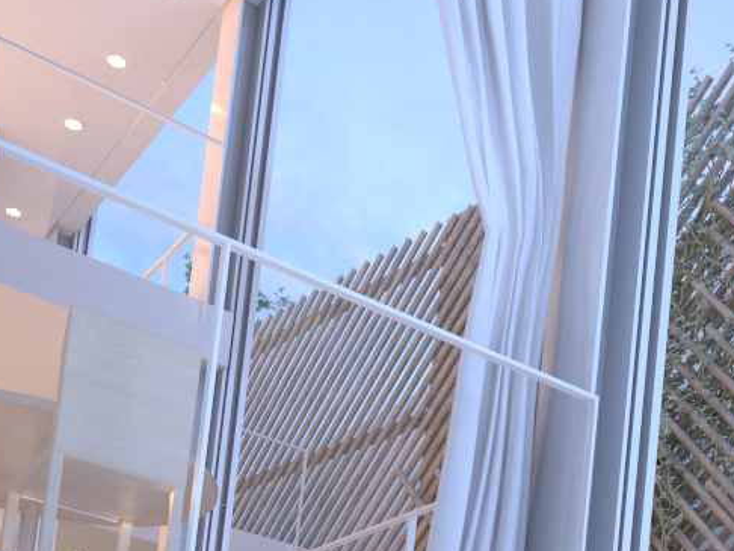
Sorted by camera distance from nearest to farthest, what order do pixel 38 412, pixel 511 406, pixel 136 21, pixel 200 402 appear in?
pixel 38 412 < pixel 511 406 < pixel 200 402 < pixel 136 21

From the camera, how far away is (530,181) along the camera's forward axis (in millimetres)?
2394

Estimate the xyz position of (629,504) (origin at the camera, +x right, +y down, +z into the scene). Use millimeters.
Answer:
(438, 353, 2132)

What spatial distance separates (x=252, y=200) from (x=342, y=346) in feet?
8.23

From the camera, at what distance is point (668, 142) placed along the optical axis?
97.4 inches

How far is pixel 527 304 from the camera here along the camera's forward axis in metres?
2.31

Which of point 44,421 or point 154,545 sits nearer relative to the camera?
point 44,421

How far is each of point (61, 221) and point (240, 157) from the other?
1.82 metres

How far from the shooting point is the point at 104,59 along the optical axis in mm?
4925

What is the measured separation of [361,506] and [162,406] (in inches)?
164

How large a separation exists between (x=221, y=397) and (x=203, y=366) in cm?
12

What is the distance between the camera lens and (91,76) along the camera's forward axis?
16.5 feet

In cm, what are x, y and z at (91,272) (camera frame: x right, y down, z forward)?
(-76, 1, 386)

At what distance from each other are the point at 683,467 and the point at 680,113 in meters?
2.14

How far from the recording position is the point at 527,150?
241 cm

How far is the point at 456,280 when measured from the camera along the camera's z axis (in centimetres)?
608

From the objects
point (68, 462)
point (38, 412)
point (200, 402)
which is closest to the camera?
point (68, 462)

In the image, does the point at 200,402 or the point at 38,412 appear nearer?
the point at 38,412

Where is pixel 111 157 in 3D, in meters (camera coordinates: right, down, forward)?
(-0.95, -0.38, 5.44)

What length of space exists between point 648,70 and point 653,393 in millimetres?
582

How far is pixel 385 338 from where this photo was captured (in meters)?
6.35

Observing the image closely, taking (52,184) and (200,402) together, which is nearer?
(200,402)

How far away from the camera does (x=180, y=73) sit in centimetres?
492
